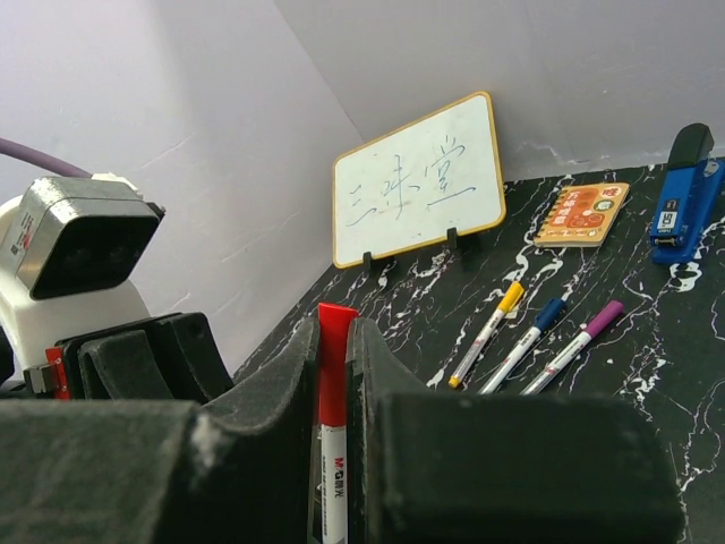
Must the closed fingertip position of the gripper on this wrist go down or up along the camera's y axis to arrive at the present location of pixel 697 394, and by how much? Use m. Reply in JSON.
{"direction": "down", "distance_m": 0.068}

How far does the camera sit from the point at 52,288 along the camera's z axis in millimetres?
164

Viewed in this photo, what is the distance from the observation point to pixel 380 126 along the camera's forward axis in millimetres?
836

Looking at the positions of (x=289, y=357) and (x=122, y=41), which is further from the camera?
(x=122, y=41)

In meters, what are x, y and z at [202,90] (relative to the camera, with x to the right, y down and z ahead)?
(-0.258, -0.297, 0.708)

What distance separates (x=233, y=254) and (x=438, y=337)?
40.5 cm

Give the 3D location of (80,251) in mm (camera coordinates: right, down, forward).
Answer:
(-103, -9, 161)

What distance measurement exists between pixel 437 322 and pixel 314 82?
53.2 cm

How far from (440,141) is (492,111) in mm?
84

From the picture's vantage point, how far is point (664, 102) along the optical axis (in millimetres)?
499

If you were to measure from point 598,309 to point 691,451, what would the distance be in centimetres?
15.3

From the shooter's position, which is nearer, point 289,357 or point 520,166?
point 289,357

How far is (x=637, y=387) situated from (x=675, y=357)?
1.51 inches

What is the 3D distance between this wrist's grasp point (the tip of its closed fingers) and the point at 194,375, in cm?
7.6

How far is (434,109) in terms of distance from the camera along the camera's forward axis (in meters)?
0.725

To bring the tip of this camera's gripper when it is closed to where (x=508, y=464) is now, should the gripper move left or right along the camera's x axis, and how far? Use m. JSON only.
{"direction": "right", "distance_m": 0.018}

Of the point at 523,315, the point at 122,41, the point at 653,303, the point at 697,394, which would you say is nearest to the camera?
the point at 697,394

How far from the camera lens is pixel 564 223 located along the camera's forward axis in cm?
52.3

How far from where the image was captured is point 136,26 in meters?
0.647

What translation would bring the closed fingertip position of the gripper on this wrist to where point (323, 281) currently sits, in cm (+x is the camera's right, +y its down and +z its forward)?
(-6.4, -0.7, 65.3)

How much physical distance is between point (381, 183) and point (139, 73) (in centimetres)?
39.6

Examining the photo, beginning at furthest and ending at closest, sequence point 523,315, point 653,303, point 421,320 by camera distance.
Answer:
point 421,320 > point 523,315 > point 653,303

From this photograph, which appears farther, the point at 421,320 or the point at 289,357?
the point at 421,320

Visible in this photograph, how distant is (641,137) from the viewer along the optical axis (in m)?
0.541

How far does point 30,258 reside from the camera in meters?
0.155

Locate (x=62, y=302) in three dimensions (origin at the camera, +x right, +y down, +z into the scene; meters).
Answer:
(-0.116, 0.010, 0.171)

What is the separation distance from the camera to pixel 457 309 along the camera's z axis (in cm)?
53.6
